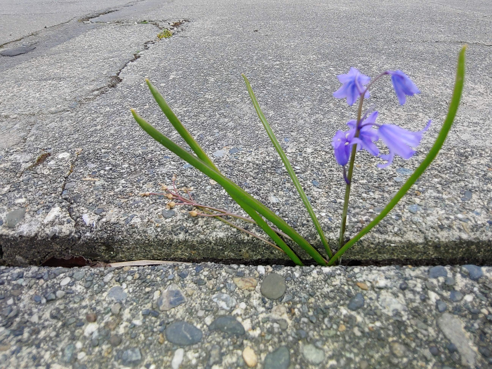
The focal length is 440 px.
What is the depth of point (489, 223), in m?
0.308
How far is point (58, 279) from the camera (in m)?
0.290
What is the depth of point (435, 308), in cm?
26.0
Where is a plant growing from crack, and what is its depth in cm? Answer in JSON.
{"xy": [340, 151], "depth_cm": 24.8}
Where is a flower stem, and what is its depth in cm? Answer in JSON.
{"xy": [350, 175], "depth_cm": 25.8}
